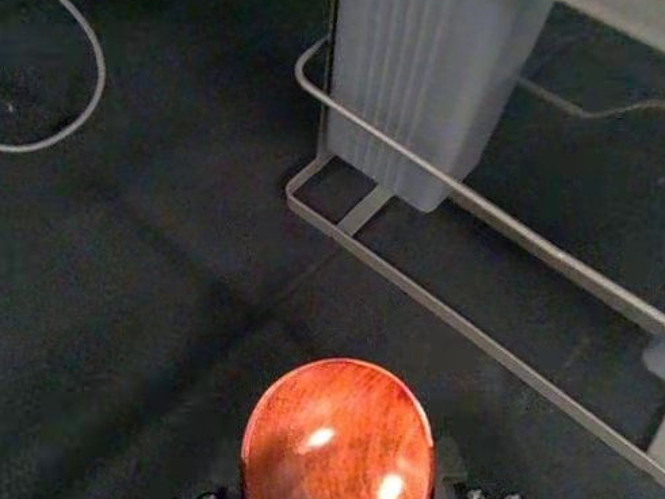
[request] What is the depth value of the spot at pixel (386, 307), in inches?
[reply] 9.7 in
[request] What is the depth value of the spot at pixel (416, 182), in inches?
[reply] 8.5 in
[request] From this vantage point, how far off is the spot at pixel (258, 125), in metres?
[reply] 0.298 m
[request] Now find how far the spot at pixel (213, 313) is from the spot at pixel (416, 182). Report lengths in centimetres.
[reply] 10.6 cm
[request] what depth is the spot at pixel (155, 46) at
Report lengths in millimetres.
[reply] 324 mm
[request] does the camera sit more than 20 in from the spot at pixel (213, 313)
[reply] nope
